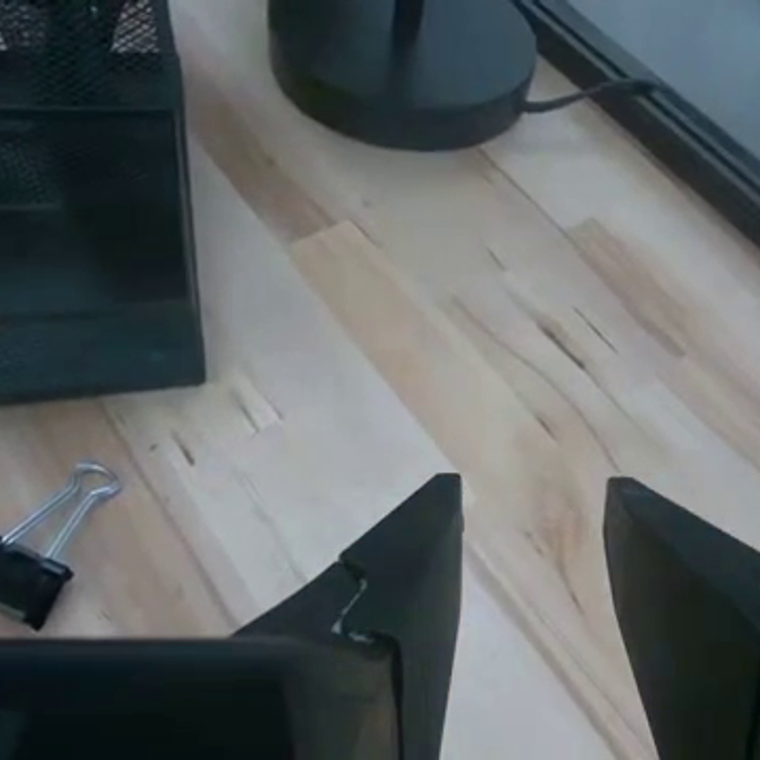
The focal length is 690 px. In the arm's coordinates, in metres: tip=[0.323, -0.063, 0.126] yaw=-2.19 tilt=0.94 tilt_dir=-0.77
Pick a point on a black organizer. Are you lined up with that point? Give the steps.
Black organizer: pixel (26, 136)
Going straight down, the gripper lands at: (418, 665)
Offset right in the image ≈ -0.171 m
Offset up in the image ≈ 0.183 m
Image right, in the arm's axes = (cos(yaw), sin(yaw)) = (cos(-2.19), sin(-2.19)) = (-0.580, -0.814)
Image up, in the arm's axes = (-sin(yaw), cos(yaw)) = (0.814, -0.580)
Move = offset right × image right + offset up × image up = -0.171 × (-0.580, -0.814) + 0.183 × (0.814, -0.580) = (0.248, 0.033) m
Target = tip + move = (0.323, -0.063) + (0.248, 0.033) = (0.571, -0.030) m
Distance to move = √(0.248² + 0.033²) = 0.250 m
Lined up (within 0.02 m)? 0.250 ≥ 0.02, so no
